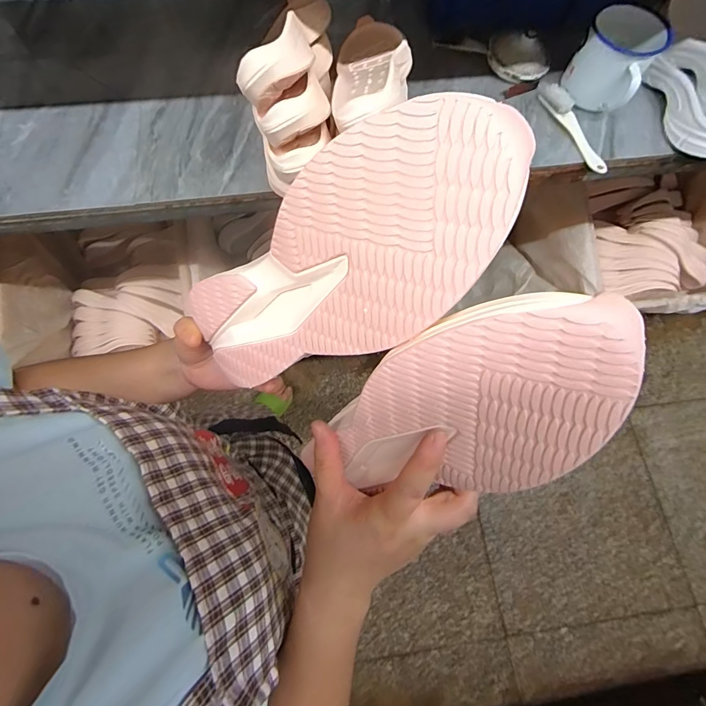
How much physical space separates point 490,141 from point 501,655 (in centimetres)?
148.0

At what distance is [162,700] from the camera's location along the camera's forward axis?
19.1 centimetres

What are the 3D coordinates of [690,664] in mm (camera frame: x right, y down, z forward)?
(961, 883, 1179)

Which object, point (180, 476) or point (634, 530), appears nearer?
point (180, 476)

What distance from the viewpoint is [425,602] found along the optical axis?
1.245 m

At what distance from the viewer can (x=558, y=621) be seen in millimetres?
1236

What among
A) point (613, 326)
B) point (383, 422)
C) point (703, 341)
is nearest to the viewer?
point (613, 326)

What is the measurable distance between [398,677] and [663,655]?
0.782 m

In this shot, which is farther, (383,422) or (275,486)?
(275,486)

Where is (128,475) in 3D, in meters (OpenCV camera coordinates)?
(-0.145, 0.078, 0.251)

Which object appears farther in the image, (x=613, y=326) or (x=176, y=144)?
(x=176, y=144)

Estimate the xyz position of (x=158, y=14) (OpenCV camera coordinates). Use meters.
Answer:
(-0.336, -0.585, 0.634)

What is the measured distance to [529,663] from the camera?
47.36 inches

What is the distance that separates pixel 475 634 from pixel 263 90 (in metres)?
1.458

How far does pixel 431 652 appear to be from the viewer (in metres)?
1.203

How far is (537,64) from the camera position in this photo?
591mm

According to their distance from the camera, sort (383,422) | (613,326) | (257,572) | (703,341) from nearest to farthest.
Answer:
(613,326) < (383,422) < (257,572) < (703,341)

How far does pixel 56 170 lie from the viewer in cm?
53.2

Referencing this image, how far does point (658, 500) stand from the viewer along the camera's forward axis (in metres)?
1.340

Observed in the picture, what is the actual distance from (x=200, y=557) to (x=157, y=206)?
47.7 centimetres

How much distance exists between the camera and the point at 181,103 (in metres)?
0.575

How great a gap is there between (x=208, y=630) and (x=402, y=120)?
27.9 centimetres

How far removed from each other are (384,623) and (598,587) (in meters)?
0.680
